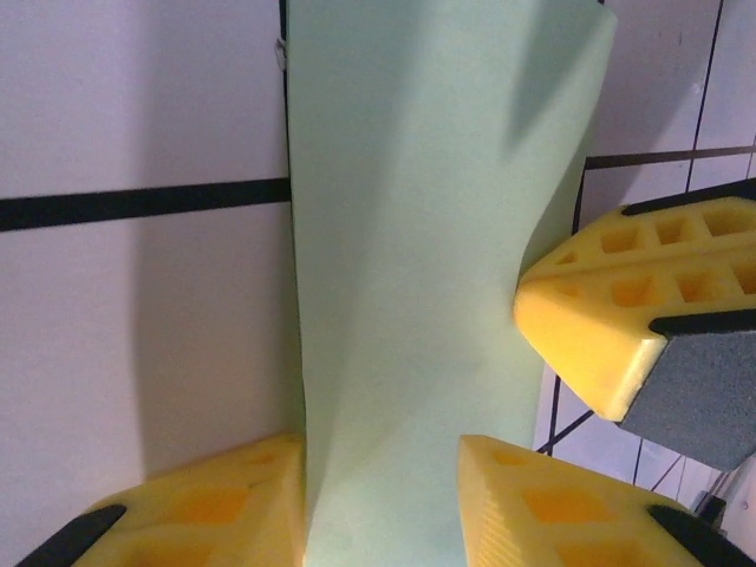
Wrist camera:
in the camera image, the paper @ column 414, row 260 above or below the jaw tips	above
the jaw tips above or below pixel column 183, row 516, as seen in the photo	above
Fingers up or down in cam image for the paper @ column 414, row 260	up
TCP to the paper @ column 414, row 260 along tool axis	0.026 m
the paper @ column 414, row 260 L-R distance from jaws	right 0.007 m
